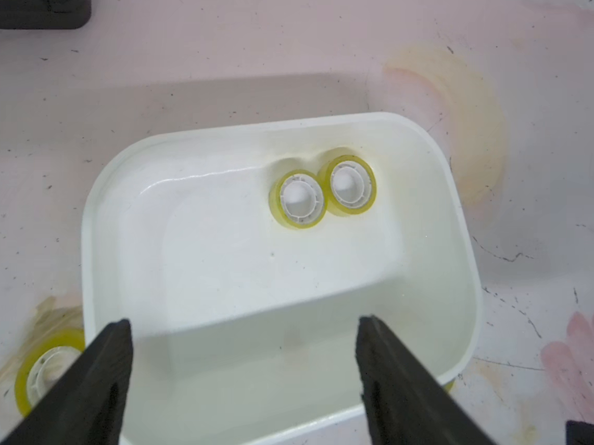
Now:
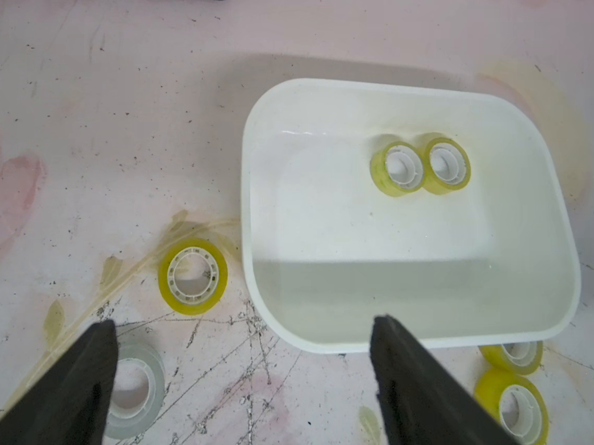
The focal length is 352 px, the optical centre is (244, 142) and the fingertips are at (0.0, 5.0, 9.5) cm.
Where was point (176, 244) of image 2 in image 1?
[43, 341]
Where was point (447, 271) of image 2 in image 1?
[361, 297]
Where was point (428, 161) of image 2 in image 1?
[328, 186]
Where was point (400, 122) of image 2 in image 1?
[296, 146]
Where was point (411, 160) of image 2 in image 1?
[311, 188]
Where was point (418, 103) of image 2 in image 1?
[305, 132]
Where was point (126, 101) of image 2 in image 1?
out of view
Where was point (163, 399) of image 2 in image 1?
out of view
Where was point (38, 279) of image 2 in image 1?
out of view
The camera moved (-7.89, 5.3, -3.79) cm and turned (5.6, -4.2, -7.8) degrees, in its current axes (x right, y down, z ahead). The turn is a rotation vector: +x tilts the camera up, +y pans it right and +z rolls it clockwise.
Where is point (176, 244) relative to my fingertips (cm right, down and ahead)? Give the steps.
In image 1: (43, 341)
Lens distortion: small
Without the rotation = (43, 341) rotated by (-5.6, 4.2, 7.8) degrees = (38, 351)
Parallax in x = 38 − 176 = -138 px
Pixels from centre = 38 − 244 = -206 px
Depth = (focal length × move right − pixels from centre × move ahead) / parallax = (352 × (-7.89) − (-206) × (-3.79)) / (-138) = (-2777.28 − 780.74) / (-138) = -3558.02 / (-138) = 25.8 cm
Right of the camera ≈ -5.0 cm
Down from the camera ≈ 7.0 cm
Offset = (right, down, depth) − fingertips = (-5.0, 7.0, 25.8) − (0.0, 5.0, 9.5) = (-5.0, 2.0, 16.3) cm
If I closed now, would that point be between the fingertips? no
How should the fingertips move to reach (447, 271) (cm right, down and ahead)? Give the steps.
In image 1: (361, 297)
Lens distortion: small
Without the rotation = (361, 297) rotated by (-5.6, 4.2, 7.8) degrees = (371, 363)
Parallax in y = 363 − 271 = 92 px
Pixels from centre = 363 − 142 = 221 px
Depth = (focal length × move down − pixels from centre × move ahead) / parallax = (352 × 5.3 − 221 × (-3.79)) / 92 = (1865.6 − (-837.59)) / 92 = 2703.19 / 92 = 29.4 cm
Right of the camera ≈ 17.0 cm
Down from the camera ≈ 10.1 cm
Offset = (right, down, depth) − fingertips = (17.0, 10.1, 29.4) − (0.0, 5.0, 9.5) = (17.0, 5.1, 19.9) cm
If I closed now, would that point be between the fingertips? no
